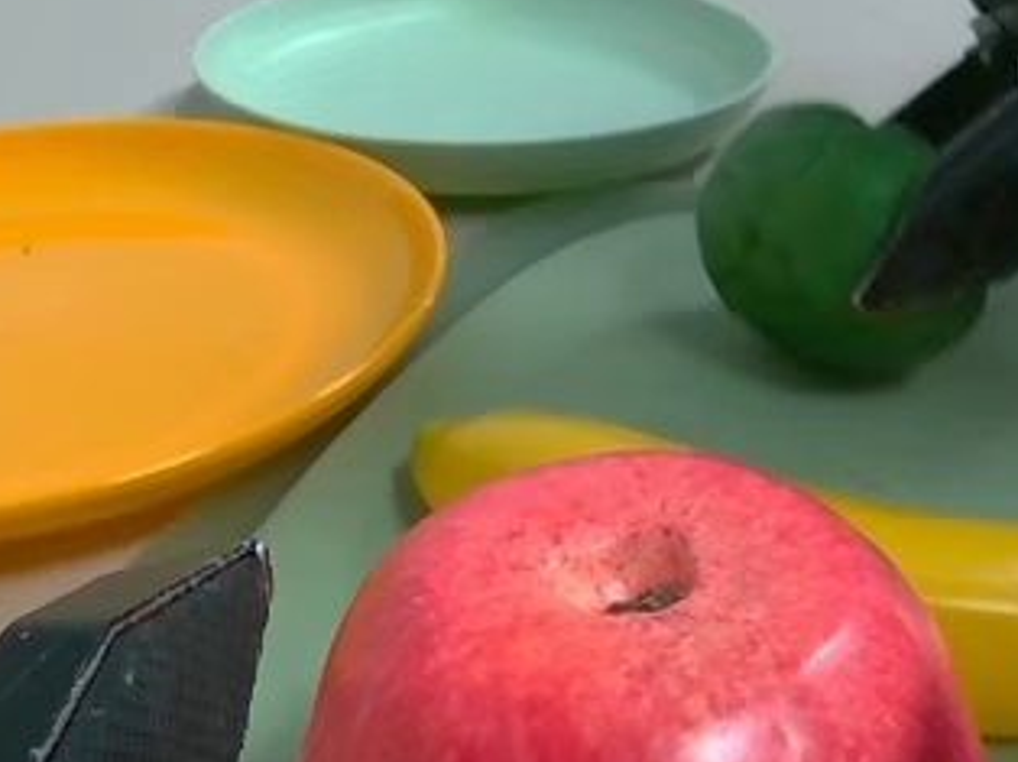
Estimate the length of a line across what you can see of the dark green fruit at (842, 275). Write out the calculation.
Actual size ~ 5.9 cm
Edges: (783, 111), (879, 376)
Size in the image = sqrt((879 - 783)**2 + (376 - 111)**2) = 282 px
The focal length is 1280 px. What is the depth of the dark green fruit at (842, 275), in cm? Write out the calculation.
Depth = focal length * actual size / size in the image = 1280 * 5.9 / 282 = 26.8 cm
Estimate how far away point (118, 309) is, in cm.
30.2
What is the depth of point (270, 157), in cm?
34.1
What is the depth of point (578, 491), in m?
0.13
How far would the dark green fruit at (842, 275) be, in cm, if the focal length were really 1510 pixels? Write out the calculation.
Depth = focal length * actual size / size in the image = 1510 * 5.9 / 282 = 31.6 cm
